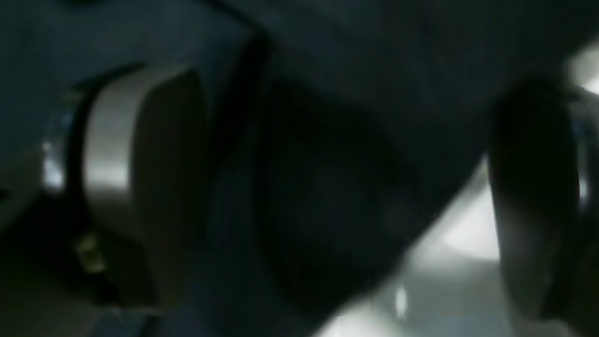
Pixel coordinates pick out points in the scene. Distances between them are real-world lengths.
Prompt: Distance between pixel column 450, row 218 and pixel column 215, row 334 please
Roughly is fine. Write numbers in words.
Response: Three inches.

Prompt: From where this photo was taken, how far away is pixel column 437, row 301? Roughly is fine. Write numbers in words.
Response: Five inches.

Prompt: Who's farther from the camera here, pixel column 428, row 246 or pixel column 215, row 334?
Response: Pixel column 215, row 334.

Prompt: Compute the depth of pixel column 456, row 120 in camera coordinates. Roughly is fine. Write numbers in words.
Response: Four inches.

Prompt: whats closer to the camera pixel column 450, row 218 or pixel column 102, row 220
Response: Pixel column 102, row 220.

Prompt: Is pixel column 125, row 264 nearer than 7 inches to the camera or not?
Response: Yes.

